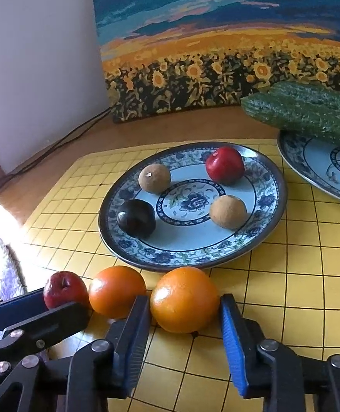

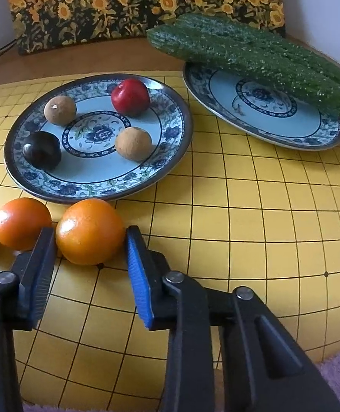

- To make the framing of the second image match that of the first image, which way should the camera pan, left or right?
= left
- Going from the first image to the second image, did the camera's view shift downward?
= yes
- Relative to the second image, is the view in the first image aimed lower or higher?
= higher
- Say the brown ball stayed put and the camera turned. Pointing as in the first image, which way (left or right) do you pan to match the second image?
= right
